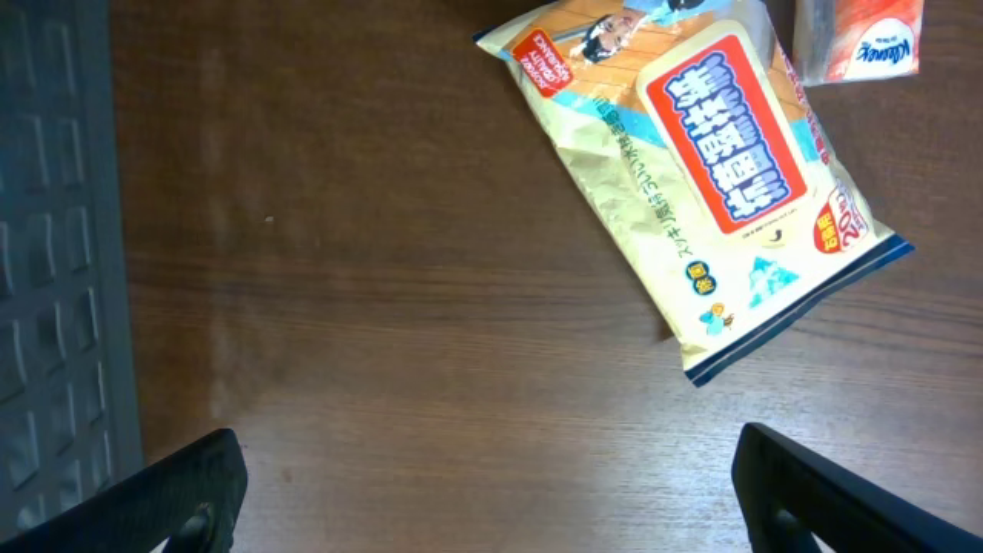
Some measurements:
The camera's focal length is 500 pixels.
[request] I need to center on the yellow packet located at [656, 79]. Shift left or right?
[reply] right
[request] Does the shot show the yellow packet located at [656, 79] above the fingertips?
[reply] yes
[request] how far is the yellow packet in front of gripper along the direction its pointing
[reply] 17.8 cm
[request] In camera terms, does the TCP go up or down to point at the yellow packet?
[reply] up
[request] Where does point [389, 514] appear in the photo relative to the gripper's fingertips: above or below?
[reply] below
